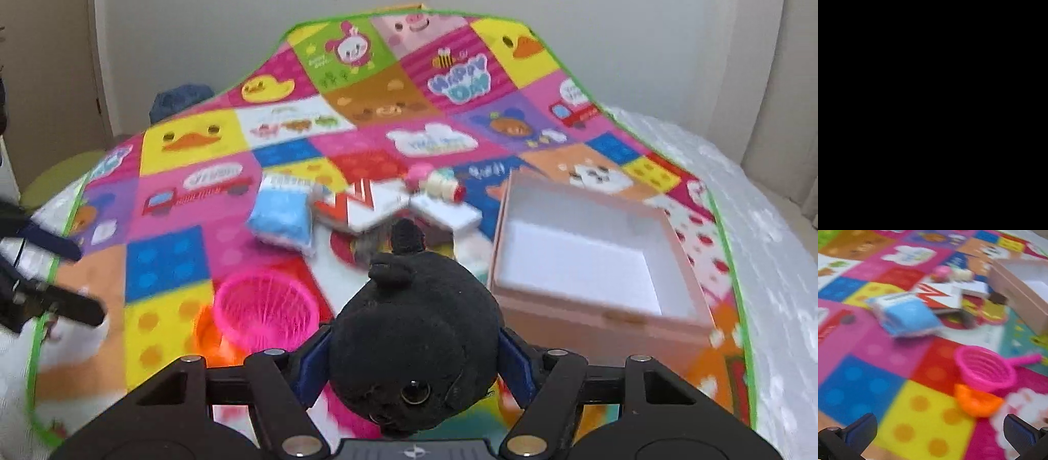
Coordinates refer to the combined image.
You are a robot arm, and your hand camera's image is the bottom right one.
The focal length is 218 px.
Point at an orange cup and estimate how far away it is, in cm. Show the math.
Position in the image: (976, 401)
Edges: (954, 395), (997, 410)
Apparent span = sqrt((997 - 954)^2 + (410 - 395)^2) = 46 px
True span ≈ 5.5 cm
Depth = focal length * true span / apparent span = 218 * 5.5 / 46 = 26.1 cm
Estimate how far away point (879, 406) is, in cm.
25.0
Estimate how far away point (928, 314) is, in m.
0.32
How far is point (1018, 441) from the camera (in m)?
0.12
